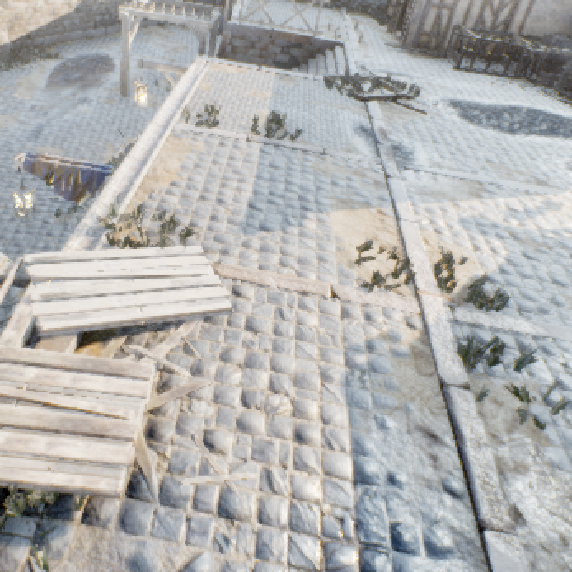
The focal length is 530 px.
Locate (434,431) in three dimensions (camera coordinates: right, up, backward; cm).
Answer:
(131, -129, -511)

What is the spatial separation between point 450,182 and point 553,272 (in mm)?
2581

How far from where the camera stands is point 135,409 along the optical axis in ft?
14.0

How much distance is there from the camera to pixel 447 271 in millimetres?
7248

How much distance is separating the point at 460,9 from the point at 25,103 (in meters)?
14.7

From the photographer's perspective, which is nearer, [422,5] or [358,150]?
[358,150]

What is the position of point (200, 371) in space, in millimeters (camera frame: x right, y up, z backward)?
(-838, -793, -5033)

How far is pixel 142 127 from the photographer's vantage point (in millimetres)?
16784

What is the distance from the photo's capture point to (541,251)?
26.9ft

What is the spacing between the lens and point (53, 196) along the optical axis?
12.6m

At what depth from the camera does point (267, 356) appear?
17.6 ft

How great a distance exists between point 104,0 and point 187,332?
2458cm

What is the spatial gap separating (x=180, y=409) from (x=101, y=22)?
25414mm

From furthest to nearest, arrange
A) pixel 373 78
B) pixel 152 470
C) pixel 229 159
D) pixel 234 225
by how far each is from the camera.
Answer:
pixel 373 78
pixel 229 159
pixel 234 225
pixel 152 470

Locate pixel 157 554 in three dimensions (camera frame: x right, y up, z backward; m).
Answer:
(-0.90, -1.83, -3.72)

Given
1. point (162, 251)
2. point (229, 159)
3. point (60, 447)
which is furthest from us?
point (229, 159)

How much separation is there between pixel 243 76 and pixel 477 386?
9612 millimetres

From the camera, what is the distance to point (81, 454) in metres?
3.84

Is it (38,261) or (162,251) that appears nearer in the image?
(38,261)

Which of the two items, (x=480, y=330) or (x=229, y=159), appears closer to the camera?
(x=480, y=330)

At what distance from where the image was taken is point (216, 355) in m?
5.24

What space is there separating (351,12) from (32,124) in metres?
14.0

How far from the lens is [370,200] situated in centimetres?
847
